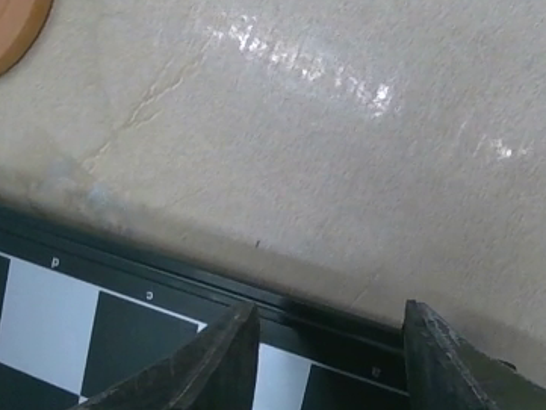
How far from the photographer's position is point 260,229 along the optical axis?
0.617ft

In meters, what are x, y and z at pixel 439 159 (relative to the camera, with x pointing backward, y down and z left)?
(-0.166, -0.013, -0.047)

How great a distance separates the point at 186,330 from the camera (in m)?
0.178

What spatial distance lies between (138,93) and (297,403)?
0.113 meters

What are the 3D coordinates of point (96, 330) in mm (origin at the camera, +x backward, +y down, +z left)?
(-189, 39, 55)

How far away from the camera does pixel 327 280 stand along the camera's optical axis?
0.179 meters

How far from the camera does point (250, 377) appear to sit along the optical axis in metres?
0.135

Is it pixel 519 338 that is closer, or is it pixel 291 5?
pixel 519 338

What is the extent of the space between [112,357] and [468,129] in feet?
0.414

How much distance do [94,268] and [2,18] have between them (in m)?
0.097

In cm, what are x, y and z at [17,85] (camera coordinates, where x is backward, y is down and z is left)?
(-22.5, -4.2, 9.1)

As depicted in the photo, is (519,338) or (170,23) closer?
(519,338)

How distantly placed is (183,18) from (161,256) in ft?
0.250

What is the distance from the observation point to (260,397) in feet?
0.546

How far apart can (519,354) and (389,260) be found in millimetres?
45

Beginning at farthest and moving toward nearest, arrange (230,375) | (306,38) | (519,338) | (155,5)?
(155,5), (306,38), (519,338), (230,375)

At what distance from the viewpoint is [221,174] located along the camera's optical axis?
7.61 inches

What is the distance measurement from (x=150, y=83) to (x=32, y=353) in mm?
96

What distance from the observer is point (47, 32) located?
0.719 feet

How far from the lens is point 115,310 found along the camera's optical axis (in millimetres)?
186

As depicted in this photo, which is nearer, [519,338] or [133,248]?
[519,338]

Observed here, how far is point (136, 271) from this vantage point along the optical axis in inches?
7.25

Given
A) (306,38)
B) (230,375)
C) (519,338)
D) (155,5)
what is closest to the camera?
(230,375)
